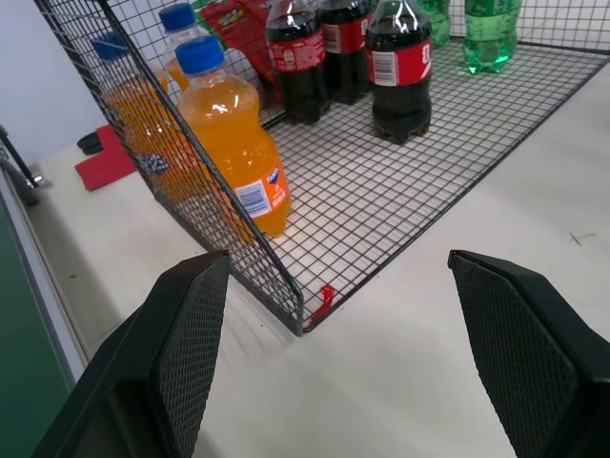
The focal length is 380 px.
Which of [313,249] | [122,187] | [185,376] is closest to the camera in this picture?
[185,376]

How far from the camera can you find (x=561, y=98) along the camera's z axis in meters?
0.387

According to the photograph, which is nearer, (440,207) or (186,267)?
(186,267)

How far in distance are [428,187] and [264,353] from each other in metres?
0.201

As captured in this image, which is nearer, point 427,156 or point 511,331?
point 511,331

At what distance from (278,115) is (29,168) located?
371 millimetres

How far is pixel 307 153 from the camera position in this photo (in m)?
0.413

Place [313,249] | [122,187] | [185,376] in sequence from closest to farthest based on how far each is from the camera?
[185,376]
[313,249]
[122,187]

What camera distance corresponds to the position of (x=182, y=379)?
0.219 ft

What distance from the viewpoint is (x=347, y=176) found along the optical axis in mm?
371

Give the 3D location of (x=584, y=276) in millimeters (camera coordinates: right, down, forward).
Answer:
(182, 31, 242)

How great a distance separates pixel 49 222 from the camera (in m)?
0.425

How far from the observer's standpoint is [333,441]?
0.663ft

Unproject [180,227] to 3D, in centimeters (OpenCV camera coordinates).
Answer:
(-12.2, -0.2, 36.9)

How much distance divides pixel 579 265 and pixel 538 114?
0.198 meters

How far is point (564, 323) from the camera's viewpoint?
0.065 m

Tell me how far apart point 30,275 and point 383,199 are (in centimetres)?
27.3

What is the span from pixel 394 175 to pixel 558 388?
1.020ft

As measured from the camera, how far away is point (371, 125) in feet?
1.419

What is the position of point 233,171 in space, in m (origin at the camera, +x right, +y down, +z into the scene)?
(-0.052, -0.042, 0.274)

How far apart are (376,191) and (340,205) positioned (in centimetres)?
3.6

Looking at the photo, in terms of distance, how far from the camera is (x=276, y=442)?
0.208 meters

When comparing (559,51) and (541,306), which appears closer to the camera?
(541,306)
